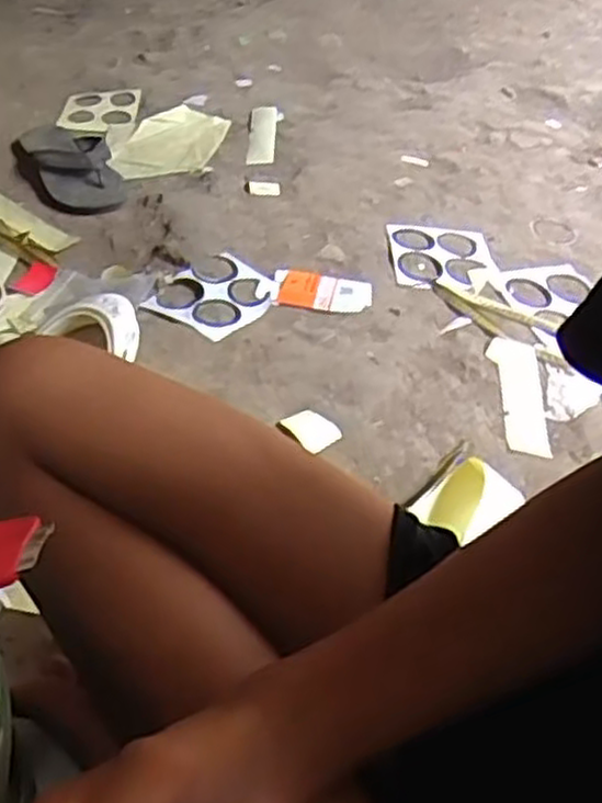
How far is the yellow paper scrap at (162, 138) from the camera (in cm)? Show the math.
Opposite edges: (112, 148), (227, 133)
True span ~ 18.9 cm
Span in pixels = sqrt((227 - 112)**2 + (148 - 133)**2) = 116 px
Focal length ~ 820 px
Depth = focal length * true span / span in pixels = 820 * 18.9 / 116 = 133.6 cm
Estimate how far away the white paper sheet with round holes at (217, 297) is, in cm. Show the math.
Opposite edges: (140, 306), (278, 284)
True span ~ 17.0 cm
Span in pixels = sqrt((278 - 140)**2 + (306 - 284)**2) = 140 px
Depth = focal length * true span / span in pixels = 820 * 17.0 / 140 = 99.6 cm
